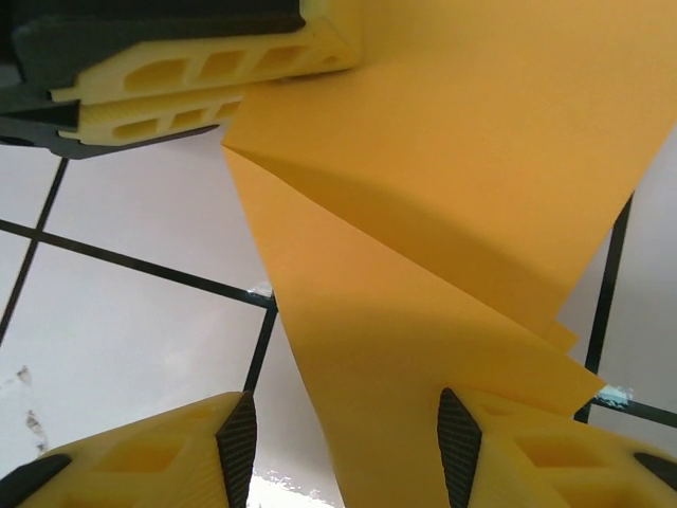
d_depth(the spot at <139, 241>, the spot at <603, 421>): 3.2 cm
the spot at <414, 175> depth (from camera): 10.9 cm
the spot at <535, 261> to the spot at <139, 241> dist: 13.3 cm
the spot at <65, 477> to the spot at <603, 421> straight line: 13.3 cm
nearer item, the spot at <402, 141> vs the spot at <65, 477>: the spot at <65, 477>
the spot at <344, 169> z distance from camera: 10.8 cm
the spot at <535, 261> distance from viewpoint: 11.2 cm
